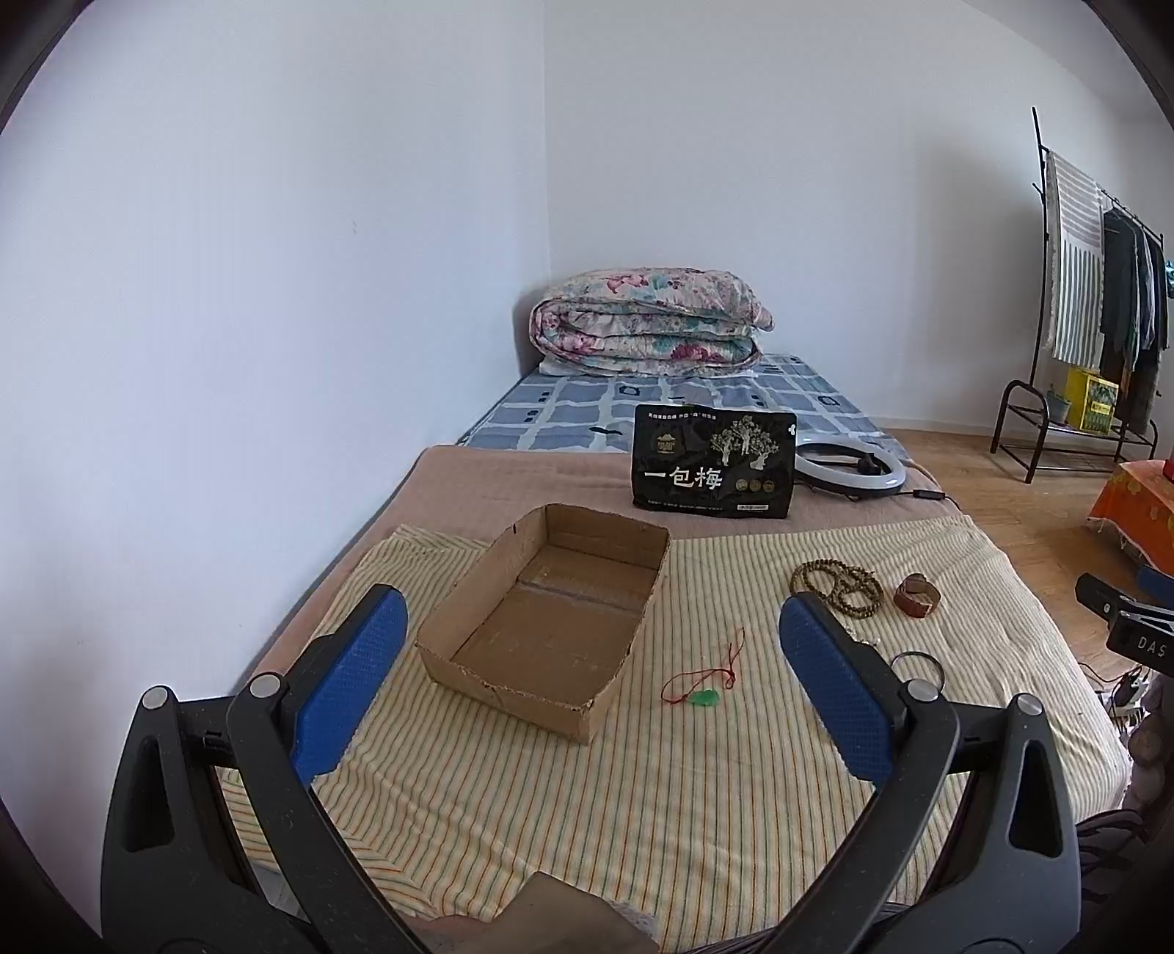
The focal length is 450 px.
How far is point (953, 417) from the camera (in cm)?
169.8
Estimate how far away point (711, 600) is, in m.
0.474
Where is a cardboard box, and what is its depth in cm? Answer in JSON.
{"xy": [536, 630], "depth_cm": 43.7}
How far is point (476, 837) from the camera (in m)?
0.238
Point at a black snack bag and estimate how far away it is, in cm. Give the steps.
Pixel: (698, 459)
Edge pixels: (632, 454), (793, 467)
Apparent size = √((793 - 632)² + (467 - 454)²) = 162 px
Real size ≈ 23.4 cm
Distance = focal length × real size / apparent size = 450 × 23.4 / 162 = 65.0 cm
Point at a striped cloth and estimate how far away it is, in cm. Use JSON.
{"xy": [703, 820], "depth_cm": 25.0}
